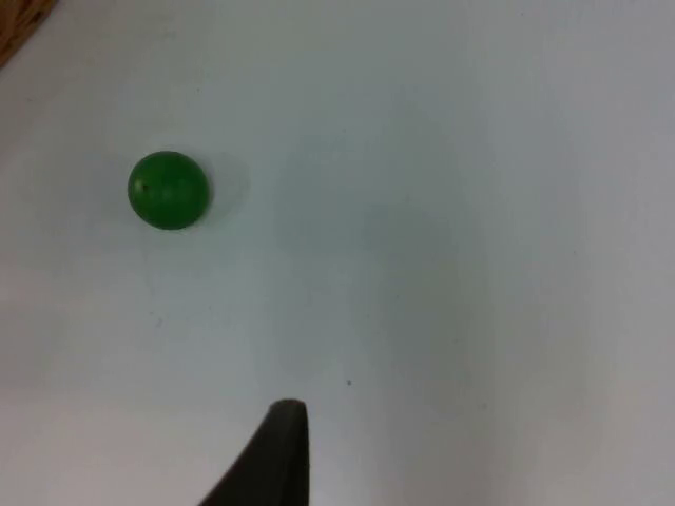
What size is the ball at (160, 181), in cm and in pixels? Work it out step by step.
True size ~ 4.5 cm
Endpoints: (139, 161), (198, 219)
Size in the image = sqrt((198 - 139)**2 + (219 - 161)**2) = 83 px
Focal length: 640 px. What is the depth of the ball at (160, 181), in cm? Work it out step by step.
Depth = focal length * true size / size in the image = 640 * 4.5 / 83 = 34.7 cm
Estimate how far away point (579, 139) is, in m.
0.390
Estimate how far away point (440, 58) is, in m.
0.408
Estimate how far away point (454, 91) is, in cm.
40.2
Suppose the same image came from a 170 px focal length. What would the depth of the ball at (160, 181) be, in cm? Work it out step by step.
Depth = focal length * true size / size in the image = 170 * 4.5 / 83 = 9.2 cm
